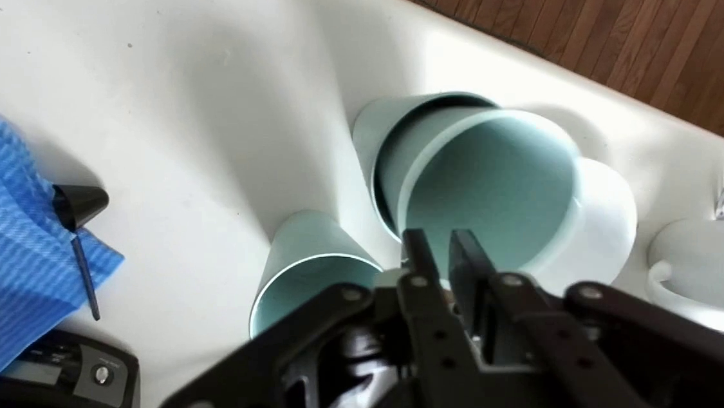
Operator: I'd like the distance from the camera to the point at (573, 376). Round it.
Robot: About 9 centimeters.
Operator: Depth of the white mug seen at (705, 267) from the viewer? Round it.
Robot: The white mug seen at (705, 267) sits about 40 centimeters away.
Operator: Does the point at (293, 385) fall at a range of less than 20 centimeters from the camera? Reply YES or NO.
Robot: YES
